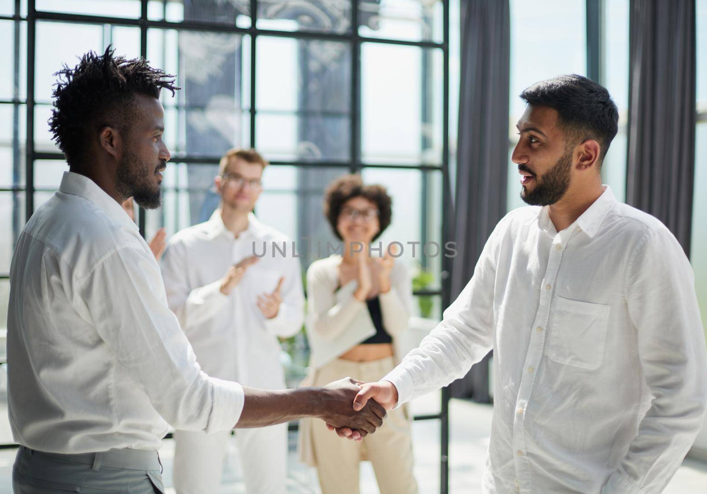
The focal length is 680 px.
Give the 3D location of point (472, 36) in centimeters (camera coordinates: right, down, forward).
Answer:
(100, -177, 568)

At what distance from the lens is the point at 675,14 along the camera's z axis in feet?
15.6

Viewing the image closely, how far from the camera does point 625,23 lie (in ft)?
17.3

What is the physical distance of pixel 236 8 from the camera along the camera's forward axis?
302cm

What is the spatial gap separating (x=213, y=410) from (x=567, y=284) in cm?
87

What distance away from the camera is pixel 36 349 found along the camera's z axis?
1.38 m

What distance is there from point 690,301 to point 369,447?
5.48 ft

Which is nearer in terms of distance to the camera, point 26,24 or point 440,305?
point 26,24

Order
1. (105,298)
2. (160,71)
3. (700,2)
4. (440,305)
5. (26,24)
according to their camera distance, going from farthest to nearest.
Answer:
(700,2)
(440,305)
(26,24)
(160,71)
(105,298)

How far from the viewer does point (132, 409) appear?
1.42 meters

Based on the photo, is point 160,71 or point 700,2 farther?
point 700,2

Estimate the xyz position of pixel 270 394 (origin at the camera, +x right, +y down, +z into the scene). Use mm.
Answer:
(-199, 355, 1621)

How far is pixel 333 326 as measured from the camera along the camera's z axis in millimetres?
2848

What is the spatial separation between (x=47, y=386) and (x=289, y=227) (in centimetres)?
192

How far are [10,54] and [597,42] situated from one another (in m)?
4.50

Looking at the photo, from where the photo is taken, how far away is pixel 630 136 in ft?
16.4

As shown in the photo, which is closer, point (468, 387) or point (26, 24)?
point (26, 24)

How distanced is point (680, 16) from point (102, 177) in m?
4.51

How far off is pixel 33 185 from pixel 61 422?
1.71 m

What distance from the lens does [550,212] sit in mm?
1728

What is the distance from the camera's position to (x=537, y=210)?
181 cm

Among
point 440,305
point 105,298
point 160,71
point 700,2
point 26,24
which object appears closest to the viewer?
point 105,298

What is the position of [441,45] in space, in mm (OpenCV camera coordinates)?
(418, -960, 3221)
